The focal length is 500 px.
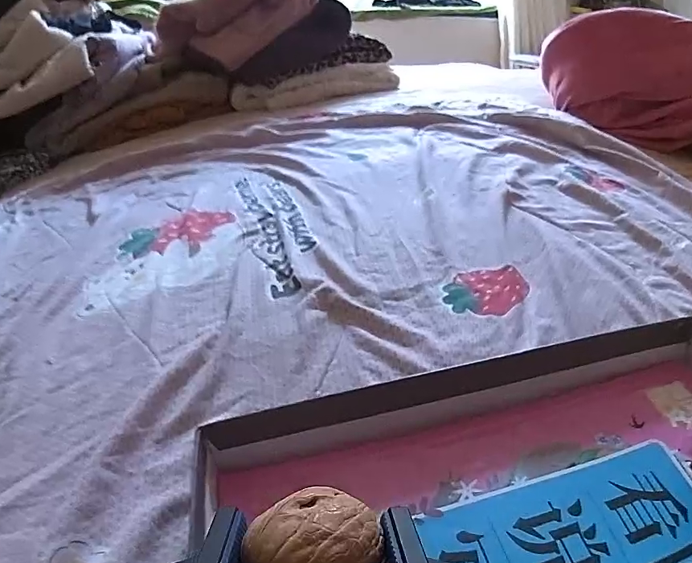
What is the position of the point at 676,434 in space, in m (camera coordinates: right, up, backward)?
(0.178, -0.070, -0.213)

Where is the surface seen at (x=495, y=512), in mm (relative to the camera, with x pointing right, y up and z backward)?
(66, -96, -190)

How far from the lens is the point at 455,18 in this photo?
254.2 centimetres

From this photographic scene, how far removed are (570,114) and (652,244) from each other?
1.516 feet

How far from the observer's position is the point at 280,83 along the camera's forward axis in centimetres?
102.5

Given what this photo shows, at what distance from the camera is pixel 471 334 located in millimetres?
306

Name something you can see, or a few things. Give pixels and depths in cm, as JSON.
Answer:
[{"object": "walnut", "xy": [312, 548], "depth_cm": 9.2}, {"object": "tray", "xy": [454, 378], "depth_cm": 23.9}, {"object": "bed", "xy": [244, 291], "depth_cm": 36.3}]

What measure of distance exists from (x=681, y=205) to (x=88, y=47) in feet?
3.679

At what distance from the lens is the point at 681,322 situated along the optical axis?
25.6cm

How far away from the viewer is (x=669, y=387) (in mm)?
242

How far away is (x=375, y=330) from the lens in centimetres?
31.3

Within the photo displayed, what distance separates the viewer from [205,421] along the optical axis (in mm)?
255

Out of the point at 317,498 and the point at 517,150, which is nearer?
the point at 317,498

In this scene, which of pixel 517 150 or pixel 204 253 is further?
pixel 517 150

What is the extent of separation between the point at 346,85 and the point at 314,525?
1.080 m

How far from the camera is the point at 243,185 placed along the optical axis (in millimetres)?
555

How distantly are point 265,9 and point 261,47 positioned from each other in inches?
3.78

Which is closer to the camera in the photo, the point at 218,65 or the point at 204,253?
the point at 204,253
